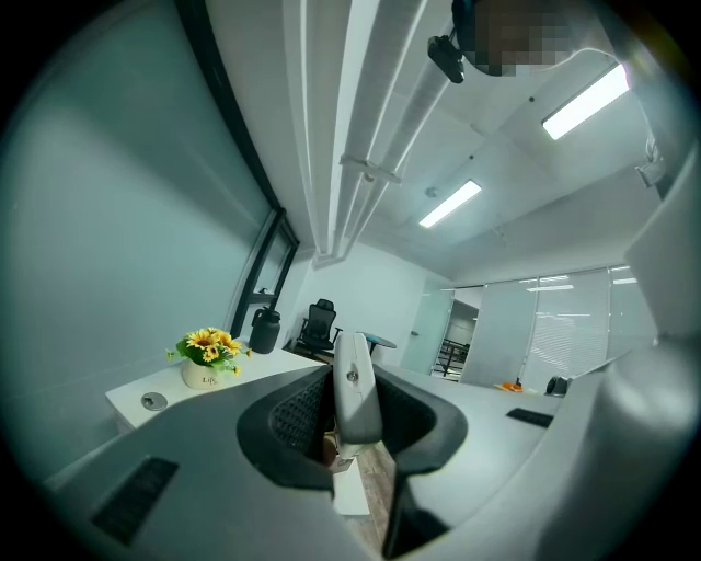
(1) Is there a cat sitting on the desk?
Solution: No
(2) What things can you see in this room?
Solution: Desks, potted yellow flowers, a dark jug, an office chair, ceiling lights, pipes, glass partitions
(3) How much more distant from the viewpoint is the spot at pixel (413, 199) than the spot at pixel (322, 206)? Use a full sentence.
Solution: The extra depth of the spot at pixel (413, 199) over the spot at pixel (322, 206) is 1.08 meters.
(4) distance from camera to the point at (353, 384)? Use a full sentence.
Solution: The point at (353, 384) has a depth from the camera of 0.08 meters.
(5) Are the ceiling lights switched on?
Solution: Yes, they're on
(6) Of the spot at pixel (454, 202) and the spot at pixel (392, 311), which is a longer way from the camera? Use a full sentence.
Solution: Between the spot at pixel (454, 202) and the spot at pixel (392, 311), the one lying at greater depth is the spot at pixel (392, 311).
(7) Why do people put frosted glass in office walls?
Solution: For privacy while letting light in
